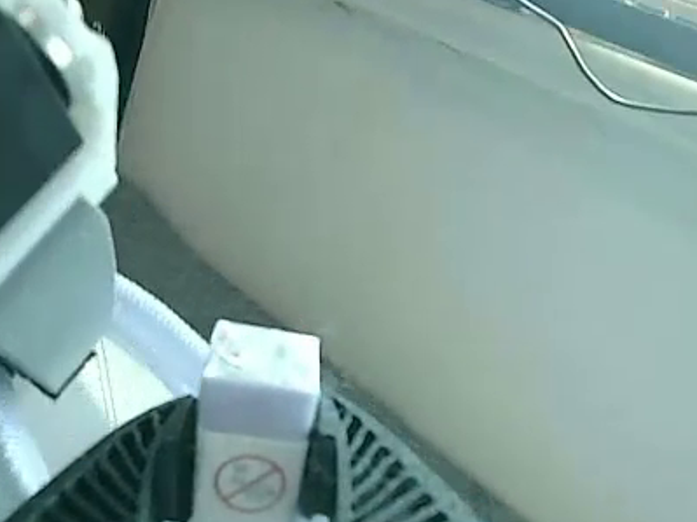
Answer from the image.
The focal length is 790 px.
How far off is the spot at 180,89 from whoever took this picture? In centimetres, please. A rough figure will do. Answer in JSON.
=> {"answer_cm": 70}
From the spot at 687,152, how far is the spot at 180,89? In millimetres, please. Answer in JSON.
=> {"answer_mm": 434}
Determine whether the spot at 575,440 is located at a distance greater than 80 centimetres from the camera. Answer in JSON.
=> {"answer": false}
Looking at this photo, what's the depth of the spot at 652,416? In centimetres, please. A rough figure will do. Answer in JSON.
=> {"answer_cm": 45}
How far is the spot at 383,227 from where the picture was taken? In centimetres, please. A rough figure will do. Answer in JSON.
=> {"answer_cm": 56}
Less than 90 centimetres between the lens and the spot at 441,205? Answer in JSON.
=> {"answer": true}
